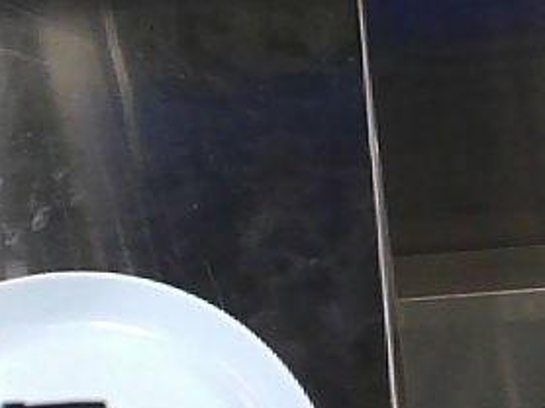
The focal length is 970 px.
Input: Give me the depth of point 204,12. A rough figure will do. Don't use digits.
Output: forty centimetres
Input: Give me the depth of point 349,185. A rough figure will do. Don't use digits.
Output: thirty-five centimetres
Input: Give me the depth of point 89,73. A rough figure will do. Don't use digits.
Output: forty centimetres
